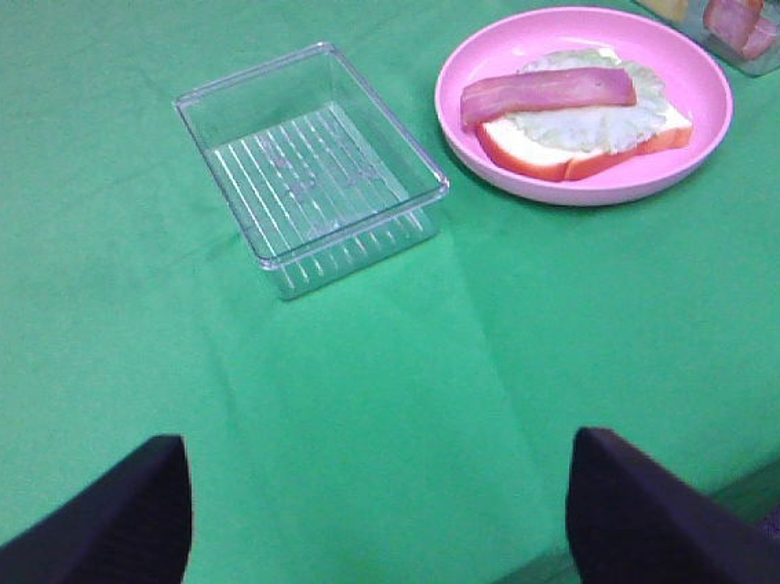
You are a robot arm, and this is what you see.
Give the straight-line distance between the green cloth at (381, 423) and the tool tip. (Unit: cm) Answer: Approximately 27.5 centimetres.
